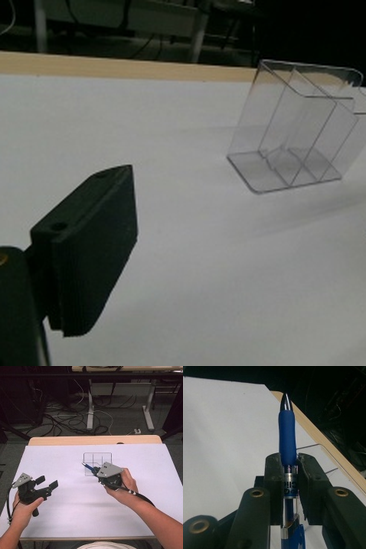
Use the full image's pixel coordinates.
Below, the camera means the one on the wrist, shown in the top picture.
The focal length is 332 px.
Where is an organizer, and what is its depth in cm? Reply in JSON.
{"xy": [295, 125], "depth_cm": 26.0}
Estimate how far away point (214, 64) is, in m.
2.14
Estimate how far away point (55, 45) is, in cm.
175.3
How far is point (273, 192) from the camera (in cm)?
31.6
